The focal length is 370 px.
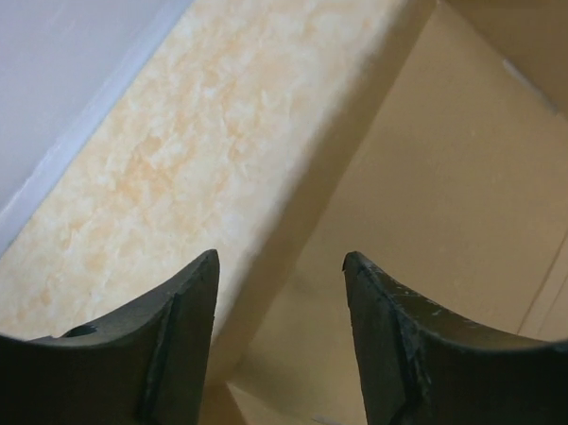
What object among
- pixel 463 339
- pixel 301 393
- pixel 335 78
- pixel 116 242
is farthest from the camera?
pixel 116 242

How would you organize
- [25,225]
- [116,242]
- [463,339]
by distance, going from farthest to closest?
1. [25,225]
2. [116,242]
3. [463,339]

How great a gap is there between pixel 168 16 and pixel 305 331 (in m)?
0.412

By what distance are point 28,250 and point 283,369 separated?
1.207 feet

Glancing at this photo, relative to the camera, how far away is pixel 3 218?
44.5cm

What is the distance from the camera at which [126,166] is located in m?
0.410

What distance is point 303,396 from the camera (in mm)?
219

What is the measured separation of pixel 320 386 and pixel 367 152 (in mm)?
143

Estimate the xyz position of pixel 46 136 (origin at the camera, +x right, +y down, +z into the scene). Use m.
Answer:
(-0.282, -0.090, 0.434)

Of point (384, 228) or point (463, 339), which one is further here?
point (384, 228)

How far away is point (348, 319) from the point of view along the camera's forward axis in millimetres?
222

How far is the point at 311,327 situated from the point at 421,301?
0.428ft

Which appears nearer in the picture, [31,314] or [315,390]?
[315,390]

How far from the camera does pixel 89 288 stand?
0.387 metres

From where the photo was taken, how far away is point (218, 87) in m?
0.396

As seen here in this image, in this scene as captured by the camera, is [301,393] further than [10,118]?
No

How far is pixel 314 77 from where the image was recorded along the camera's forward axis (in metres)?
0.364

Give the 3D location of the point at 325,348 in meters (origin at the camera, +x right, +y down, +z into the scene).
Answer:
(0.025, 0.081, 0.220)

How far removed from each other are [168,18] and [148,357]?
46.9 centimetres

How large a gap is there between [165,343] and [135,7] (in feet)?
1.506

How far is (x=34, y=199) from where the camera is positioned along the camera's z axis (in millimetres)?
442

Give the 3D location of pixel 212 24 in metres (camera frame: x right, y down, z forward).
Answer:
(-0.082, -0.216, 0.421)

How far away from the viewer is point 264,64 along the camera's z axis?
38.6cm
